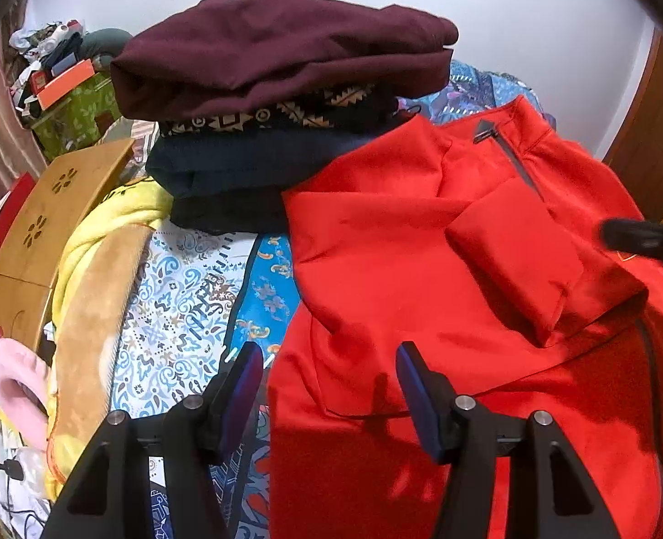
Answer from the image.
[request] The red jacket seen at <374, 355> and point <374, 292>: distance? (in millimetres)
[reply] 50 millimetres
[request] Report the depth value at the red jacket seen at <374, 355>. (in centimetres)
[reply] 16.7 centimetres
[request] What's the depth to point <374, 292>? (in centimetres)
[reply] 20.0 centimetres
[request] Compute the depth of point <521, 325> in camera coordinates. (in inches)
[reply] 6.2 inches
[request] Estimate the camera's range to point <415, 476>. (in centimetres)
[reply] 12.7 centimetres
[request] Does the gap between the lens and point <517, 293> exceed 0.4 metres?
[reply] no
